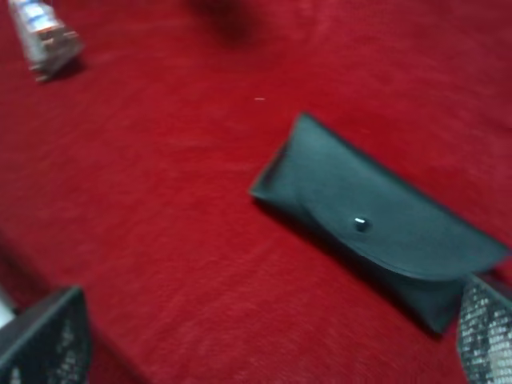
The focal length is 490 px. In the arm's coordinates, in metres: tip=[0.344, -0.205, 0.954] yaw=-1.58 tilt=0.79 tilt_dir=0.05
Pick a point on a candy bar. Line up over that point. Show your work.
Candy bar: pixel (44, 32)
Going straight down, the gripper lands at: (268, 363)
Gap right in the picture ≈ -0.171 m
Gap up in the picture ≈ 0.246 m
Picture right, in the arm's axes = (cos(yaw), sin(yaw)) = (cos(-1.58), sin(-1.58)) = (-0.009, -1.000)
Picture up, in the arm's axes = (-sin(yaw), cos(yaw)) = (1.000, -0.009)
Move = gap right × picture right + gap up × picture up = -0.171 × (-0.009, -1.000) + 0.246 × (1.000, -0.009) = (0.248, 0.169) m
Target = tip + move = (0.344, -0.205) + (0.248, 0.169) = (0.592, -0.036) m
Distance to move = √(0.248² + 0.169²) = 0.300 m
Already lined up (within 0.02 m)? 0.300 ≥ 0.02, so no
